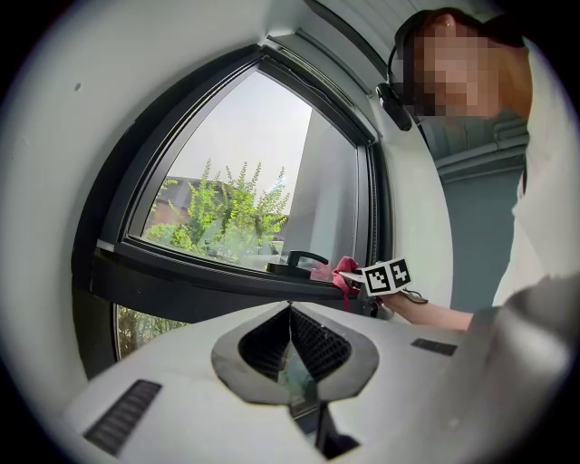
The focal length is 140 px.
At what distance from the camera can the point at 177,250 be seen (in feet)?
0.610

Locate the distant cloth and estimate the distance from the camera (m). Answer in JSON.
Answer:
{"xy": [344, 269], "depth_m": 0.391}

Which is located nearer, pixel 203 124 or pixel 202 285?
pixel 202 285

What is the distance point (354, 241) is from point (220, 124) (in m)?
0.622

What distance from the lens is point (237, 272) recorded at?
222 millimetres

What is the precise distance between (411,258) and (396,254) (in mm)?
63

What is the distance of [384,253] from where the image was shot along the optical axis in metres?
0.463

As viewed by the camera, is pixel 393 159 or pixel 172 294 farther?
pixel 393 159

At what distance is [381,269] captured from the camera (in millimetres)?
242

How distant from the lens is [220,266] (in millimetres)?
208

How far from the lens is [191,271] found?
163mm

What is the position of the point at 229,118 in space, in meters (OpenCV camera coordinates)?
(-0.167, -0.334, 0.306)

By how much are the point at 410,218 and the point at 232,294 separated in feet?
2.105

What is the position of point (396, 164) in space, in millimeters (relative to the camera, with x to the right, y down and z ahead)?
(532, -342, 524)

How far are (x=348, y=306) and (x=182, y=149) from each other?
602mm

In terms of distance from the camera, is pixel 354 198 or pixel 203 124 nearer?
pixel 203 124

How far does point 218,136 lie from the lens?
0.291 m

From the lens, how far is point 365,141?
23.60 inches
